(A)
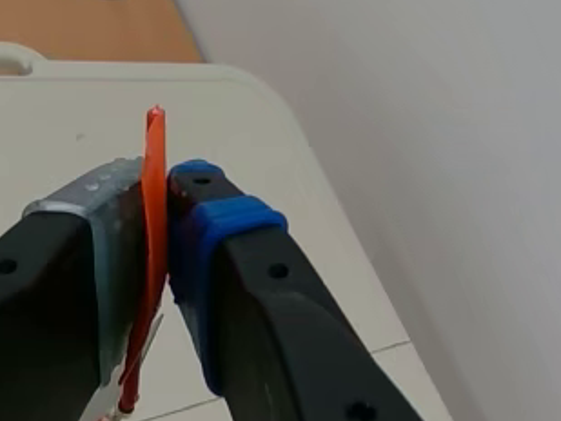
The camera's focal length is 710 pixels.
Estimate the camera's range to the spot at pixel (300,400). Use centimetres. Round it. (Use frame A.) 7
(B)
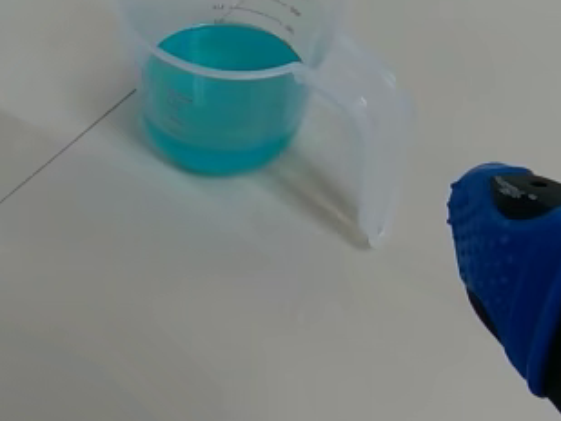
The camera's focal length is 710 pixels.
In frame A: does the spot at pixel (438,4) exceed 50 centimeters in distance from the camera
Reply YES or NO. YES
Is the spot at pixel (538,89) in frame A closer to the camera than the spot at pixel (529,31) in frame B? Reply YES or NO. NO
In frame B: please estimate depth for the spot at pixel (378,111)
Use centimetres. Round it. 28
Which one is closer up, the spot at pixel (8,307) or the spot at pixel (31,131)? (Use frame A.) spot at pixel (8,307)
